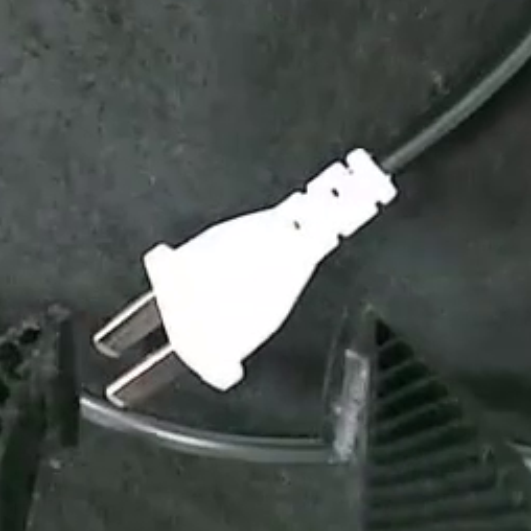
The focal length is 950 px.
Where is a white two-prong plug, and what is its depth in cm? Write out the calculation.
Location: (245, 279)
Edge pixels: (193, 239), (287, 318)
Apparent span = sqrt((287 - 193)**2 + (318 - 239)**2) = 123 px
True span ~ 1.9 cm
Depth = focal length * true span / apparent span = 950 * 1.9 / 123 = 14.7 cm
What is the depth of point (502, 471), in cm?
9.9
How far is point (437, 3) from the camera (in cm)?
13.5
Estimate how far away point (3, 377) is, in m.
0.117
